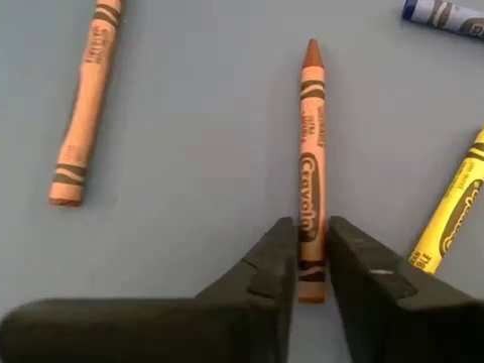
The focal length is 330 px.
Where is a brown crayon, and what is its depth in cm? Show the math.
Position in the image: (311, 160)
Edges: (312, 39), (312, 303)
Size in pixels = 303 - 39 = 264 px
Physical size ≈ 9.0 cm
Distance from the camera = focal length * physical size / size in pixels = 330 * 9.0 / 264 = 11.2 cm
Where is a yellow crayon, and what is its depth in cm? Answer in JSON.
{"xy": [461, 197], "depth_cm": 10.6}
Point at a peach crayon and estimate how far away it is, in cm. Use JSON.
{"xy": [84, 101], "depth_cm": 11.1}
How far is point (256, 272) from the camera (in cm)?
6.8
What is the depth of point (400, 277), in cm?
6.6
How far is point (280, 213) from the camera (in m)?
0.11
